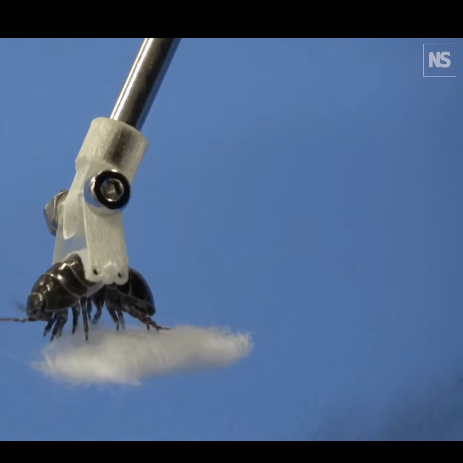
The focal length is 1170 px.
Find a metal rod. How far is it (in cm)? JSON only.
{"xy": [144, 80], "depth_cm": 10.7}
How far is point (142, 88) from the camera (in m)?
0.107
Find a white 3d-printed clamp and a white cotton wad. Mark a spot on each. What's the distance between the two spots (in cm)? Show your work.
White 3d-printed clamp: at (98, 201), depth: about 10.3 cm
White cotton wad: at (140, 354), depth: about 10.7 cm
Gap in the image plane: about 1.4 cm
Depth gap = 10.7 - 10.3 = 0.4 cm
Total distance = sqrt(gap in the image plane^2 + depth gap^2) = sqrt(1.4^2 + 0.4^2) = 1.5 cm
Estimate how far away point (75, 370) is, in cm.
10.5
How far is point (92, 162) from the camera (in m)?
0.106
